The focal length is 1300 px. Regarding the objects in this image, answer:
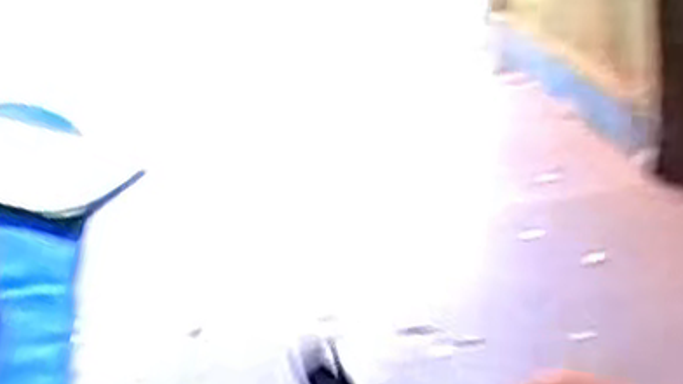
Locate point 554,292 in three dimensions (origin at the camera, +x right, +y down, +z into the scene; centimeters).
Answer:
(26.0, 12.2, 160.1)

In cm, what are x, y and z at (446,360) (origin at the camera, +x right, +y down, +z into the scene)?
(12.3, 19.6, 153.2)

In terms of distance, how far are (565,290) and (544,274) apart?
33 mm

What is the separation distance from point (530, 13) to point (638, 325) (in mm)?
608

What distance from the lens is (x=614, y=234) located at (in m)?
1.662

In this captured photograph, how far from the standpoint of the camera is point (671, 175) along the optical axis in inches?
67.83

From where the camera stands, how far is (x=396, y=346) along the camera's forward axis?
5.134ft

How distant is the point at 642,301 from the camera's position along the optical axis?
158.3cm

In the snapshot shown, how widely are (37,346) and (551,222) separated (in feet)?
3.691

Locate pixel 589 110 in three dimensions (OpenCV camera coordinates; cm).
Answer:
(35.9, -11.8, 189.3)

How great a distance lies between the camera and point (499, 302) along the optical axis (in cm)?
158.9

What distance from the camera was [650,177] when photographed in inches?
67.57

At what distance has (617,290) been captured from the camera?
5.241ft

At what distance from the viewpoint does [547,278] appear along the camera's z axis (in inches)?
63.52

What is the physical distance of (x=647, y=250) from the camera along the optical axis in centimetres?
164.3
